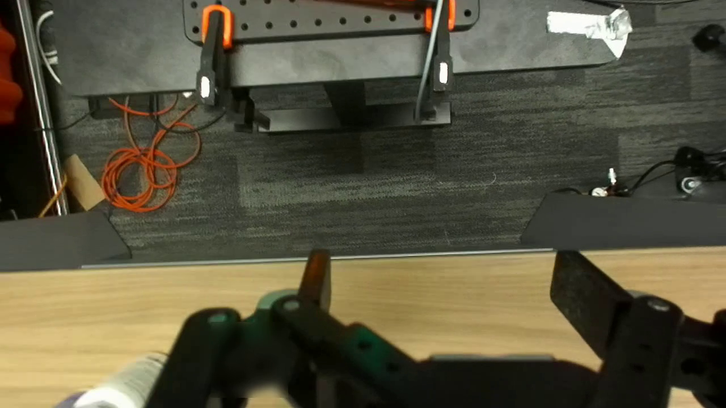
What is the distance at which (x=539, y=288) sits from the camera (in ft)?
1.056

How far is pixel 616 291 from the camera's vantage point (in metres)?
0.126

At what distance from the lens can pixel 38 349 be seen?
0.333 meters

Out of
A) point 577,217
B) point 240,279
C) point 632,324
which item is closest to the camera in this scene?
point 632,324

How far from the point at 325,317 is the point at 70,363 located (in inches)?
13.08

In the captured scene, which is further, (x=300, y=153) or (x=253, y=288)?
(x=300, y=153)

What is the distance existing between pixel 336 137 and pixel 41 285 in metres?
1.092

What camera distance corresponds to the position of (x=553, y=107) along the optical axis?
1350mm

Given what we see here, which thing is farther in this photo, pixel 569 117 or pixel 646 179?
pixel 569 117

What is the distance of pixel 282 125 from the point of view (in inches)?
51.53

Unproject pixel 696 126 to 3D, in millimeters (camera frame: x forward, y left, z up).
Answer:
(1342, -1068, 259)

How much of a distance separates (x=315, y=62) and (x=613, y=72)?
126.8 cm

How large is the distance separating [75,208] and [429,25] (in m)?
1.438

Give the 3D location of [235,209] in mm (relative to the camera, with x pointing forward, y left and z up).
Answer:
(1392, 435, -11)

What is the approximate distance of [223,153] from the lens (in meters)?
1.386

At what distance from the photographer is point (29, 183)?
4.299ft

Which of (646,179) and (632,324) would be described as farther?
(646,179)

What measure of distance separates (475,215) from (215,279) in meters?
1.151

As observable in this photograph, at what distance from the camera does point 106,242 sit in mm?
1305

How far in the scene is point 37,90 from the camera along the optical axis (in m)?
1.299

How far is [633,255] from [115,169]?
1505mm

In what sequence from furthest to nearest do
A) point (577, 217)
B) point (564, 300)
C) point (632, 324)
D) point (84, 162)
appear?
1. point (84, 162)
2. point (577, 217)
3. point (564, 300)
4. point (632, 324)

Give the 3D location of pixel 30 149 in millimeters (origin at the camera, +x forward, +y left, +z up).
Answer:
(1304, 1048, 179)
